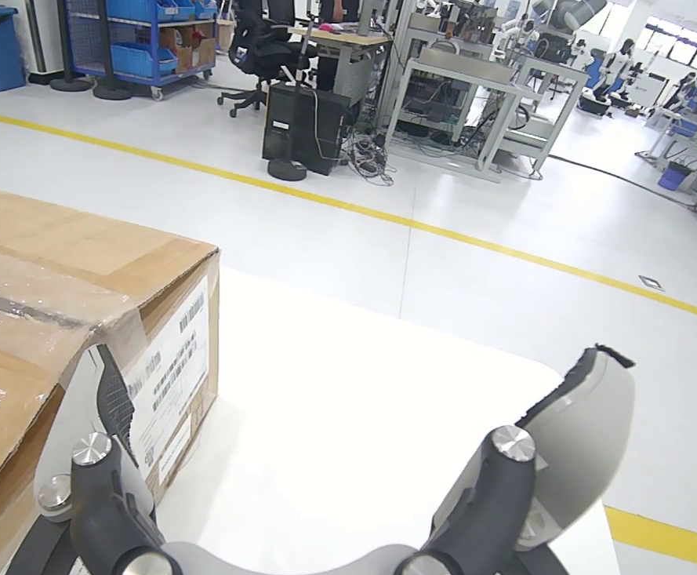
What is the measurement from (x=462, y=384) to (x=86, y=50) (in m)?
3.621

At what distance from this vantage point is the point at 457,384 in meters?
0.434

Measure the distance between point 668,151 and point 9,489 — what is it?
564.2 centimetres

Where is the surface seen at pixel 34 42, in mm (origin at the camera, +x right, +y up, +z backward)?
(-2250, 1779, -2384)

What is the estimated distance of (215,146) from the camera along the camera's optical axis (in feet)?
7.693

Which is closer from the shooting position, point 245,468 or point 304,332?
point 245,468

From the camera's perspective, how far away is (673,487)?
3.863ft

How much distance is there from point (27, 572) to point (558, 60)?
148.13 inches

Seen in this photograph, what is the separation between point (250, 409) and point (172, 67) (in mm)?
3359

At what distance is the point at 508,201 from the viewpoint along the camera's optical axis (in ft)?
8.654

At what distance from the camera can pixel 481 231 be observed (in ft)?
7.220

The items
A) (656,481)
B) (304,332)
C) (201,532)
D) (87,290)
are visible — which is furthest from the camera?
(656,481)

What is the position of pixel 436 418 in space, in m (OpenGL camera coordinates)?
(0.086, -0.136, -0.392)

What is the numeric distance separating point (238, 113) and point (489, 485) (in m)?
3.275

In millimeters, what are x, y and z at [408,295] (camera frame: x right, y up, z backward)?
(236, -55, -1601)

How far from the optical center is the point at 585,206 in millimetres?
2861

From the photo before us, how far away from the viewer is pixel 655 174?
13.383 feet

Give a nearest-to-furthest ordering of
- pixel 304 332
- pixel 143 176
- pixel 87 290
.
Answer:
pixel 87 290
pixel 304 332
pixel 143 176

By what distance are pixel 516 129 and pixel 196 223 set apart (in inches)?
113.23

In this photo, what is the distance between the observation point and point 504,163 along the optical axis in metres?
3.257

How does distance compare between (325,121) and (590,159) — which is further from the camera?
(590,159)

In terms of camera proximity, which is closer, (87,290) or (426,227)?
(87,290)

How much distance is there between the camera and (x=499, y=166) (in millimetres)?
3139
